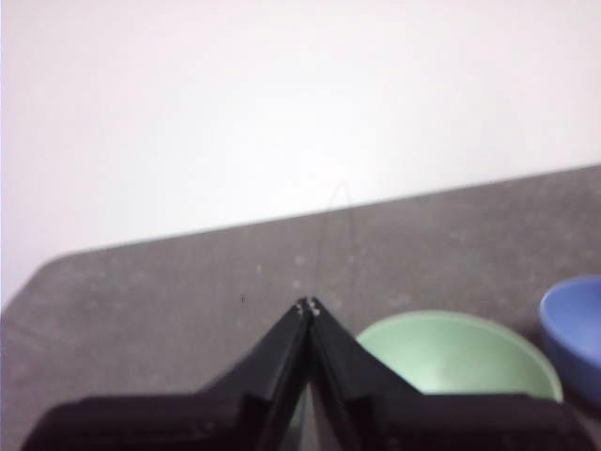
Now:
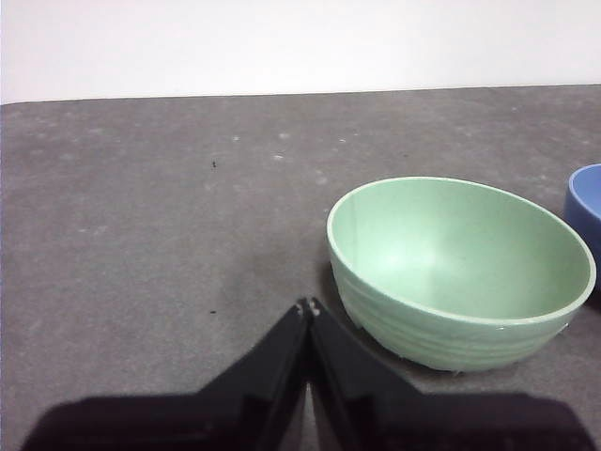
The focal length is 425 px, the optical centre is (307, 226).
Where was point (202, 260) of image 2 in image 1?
hidden
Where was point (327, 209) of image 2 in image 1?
hidden
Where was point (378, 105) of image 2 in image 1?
[380, 217]
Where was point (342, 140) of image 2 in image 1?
[350, 259]
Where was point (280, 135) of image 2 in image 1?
[296, 261]
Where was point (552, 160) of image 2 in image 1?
[539, 259]
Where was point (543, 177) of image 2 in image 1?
[531, 279]
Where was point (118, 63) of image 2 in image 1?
[153, 211]
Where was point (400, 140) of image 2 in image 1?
[401, 253]
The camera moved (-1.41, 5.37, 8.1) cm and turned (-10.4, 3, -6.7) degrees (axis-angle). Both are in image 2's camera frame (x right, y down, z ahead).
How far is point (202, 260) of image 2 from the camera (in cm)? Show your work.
In image 1: hidden, so can't triangulate
Depth by eye ≈ 34.9 cm
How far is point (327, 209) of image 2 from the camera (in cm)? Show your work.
In image 1: hidden, so can't triangulate
Depth by eye ≈ 42.2 cm
